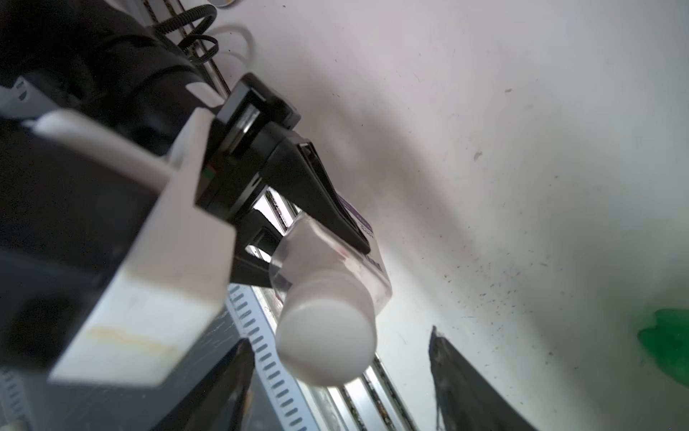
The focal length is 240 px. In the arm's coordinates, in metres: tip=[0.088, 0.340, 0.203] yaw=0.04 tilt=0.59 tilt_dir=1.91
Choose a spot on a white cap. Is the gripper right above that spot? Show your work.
White cap: at (326, 324)
Where the gripper would land: (344, 350)
Error right in the image ≈ -0.005 m
Error up in the image ≈ 0.012 m
Image right, in the arm's axes = (cos(yaw), sin(yaw)) = (cos(0.04), sin(0.04)) = (0.999, 0.040)
Image up, in the arm's axes = (-sin(yaw), cos(yaw)) = (-0.040, 0.999)
Move = error right × image right + error up × image up = -0.005 × (0.999, 0.040) + 0.012 × (-0.040, 0.999) = (-0.005, 0.012) m
New position = tip + move = (0.088, 0.340) + (-0.005, 0.012) = (0.083, 0.352) m
Distance to move = √((-0.005)² + 0.012²) = 0.013 m
Lined up (within 0.02 m)? 0.013 < 0.02, so yes
